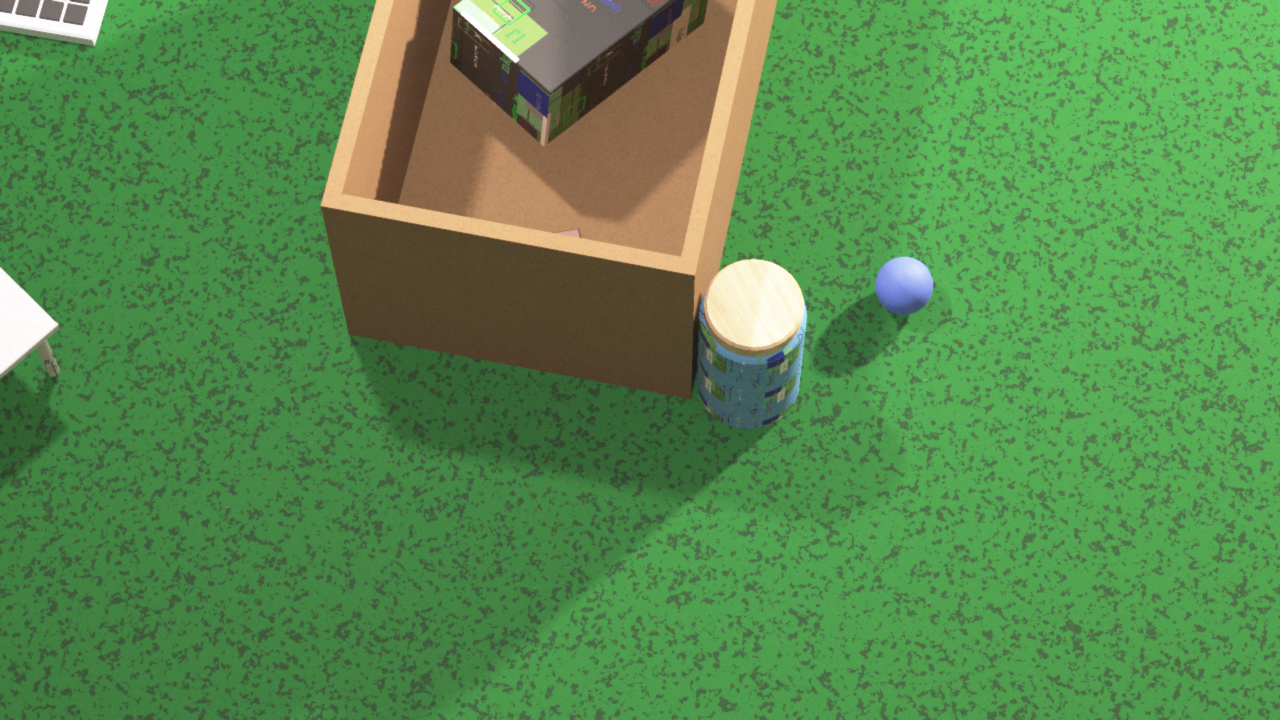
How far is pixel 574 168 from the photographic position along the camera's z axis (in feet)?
7.98

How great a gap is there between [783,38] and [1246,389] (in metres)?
0.45

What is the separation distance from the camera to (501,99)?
235.4 centimetres

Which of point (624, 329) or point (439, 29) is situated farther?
point (439, 29)

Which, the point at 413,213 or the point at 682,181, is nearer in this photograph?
the point at 413,213

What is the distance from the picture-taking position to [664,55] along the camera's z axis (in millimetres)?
2471

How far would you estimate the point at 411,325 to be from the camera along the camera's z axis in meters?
2.34

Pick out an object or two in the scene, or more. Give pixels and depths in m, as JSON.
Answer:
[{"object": "ball", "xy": [904, 285], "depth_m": 2.353}]

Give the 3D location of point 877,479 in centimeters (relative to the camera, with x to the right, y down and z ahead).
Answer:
(17.3, 8.7, 233.7)

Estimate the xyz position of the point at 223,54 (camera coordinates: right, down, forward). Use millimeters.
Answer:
(-322, -236, 2476)

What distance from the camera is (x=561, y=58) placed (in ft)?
7.56

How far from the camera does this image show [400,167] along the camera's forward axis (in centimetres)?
240.2

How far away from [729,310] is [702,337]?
0.04 metres

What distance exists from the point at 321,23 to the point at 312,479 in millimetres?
379

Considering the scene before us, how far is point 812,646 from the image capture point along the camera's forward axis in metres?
2.29

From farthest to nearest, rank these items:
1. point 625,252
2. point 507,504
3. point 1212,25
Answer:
1. point 1212,25
2. point 507,504
3. point 625,252

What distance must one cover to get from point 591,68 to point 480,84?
0.10 meters

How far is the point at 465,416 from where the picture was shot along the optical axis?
2.36 meters
